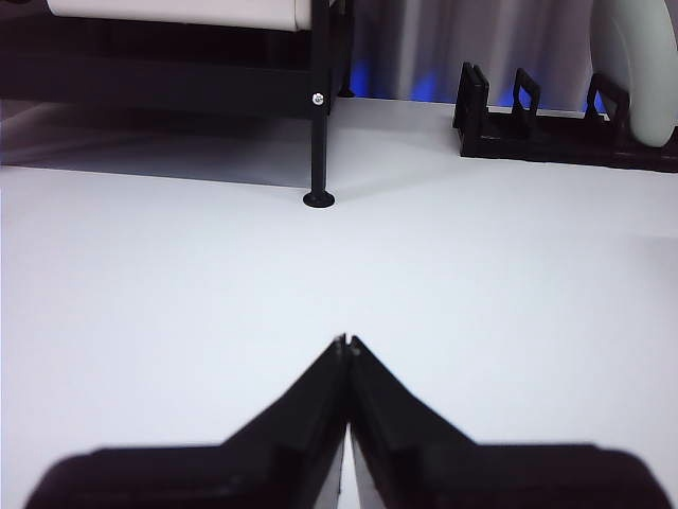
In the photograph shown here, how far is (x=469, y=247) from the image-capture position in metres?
0.389

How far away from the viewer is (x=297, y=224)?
410 millimetres

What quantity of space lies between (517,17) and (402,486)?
2.447 ft

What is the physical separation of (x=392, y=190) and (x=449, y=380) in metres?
0.242

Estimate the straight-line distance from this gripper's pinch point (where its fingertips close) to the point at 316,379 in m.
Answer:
0.031

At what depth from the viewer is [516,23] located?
0.680 metres

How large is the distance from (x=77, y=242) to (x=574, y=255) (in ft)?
1.277

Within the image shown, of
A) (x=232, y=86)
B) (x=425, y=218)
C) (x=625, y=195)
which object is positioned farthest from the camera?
(x=625, y=195)

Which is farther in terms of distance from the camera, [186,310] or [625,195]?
[625,195]

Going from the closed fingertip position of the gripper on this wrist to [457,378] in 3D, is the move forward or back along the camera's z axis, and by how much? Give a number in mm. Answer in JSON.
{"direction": "forward", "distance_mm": 139}

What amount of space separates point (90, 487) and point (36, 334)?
0.935ft

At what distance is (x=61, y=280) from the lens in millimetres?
333

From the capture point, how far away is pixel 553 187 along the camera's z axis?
1.610ft

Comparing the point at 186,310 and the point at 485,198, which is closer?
the point at 186,310

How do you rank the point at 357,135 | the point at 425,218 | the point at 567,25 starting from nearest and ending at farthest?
the point at 425,218 < the point at 357,135 < the point at 567,25

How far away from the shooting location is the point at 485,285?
34.6 cm

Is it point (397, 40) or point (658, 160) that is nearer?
point (658, 160)

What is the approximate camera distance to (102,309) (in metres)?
0.310

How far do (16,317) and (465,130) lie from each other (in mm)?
451

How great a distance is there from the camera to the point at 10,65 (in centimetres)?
38.3

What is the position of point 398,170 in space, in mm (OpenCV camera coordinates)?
(55, -91, 514)

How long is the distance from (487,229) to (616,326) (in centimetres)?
13.2

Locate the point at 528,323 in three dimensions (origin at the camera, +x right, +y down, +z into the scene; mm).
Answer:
(117, 44, 312)

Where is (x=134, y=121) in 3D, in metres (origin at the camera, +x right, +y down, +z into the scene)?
(-0.267, -0.168, 0.607)

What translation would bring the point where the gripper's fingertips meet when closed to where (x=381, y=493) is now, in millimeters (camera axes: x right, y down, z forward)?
(6, 13, -53)

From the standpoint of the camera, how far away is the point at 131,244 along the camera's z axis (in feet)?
1.226

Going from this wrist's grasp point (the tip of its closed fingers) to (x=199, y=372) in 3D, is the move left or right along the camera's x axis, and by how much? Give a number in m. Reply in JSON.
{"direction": "left", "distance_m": 0.082}
